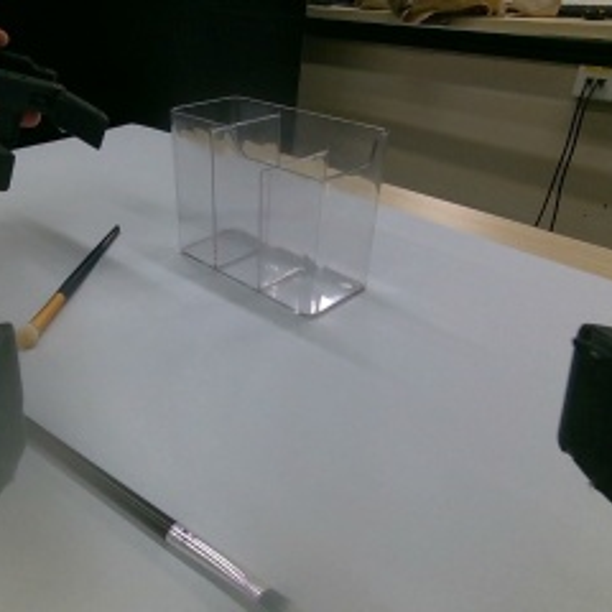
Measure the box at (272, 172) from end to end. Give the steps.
True size ≈ 11.6 cm
Edge pixels: (254, 286), (283, 107)
Apparent size = sqrt((283 - 254)^2 + (286 - 107)^2) = 181 px
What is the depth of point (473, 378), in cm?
27.6
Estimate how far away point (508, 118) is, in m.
1.362
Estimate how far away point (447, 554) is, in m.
0.193
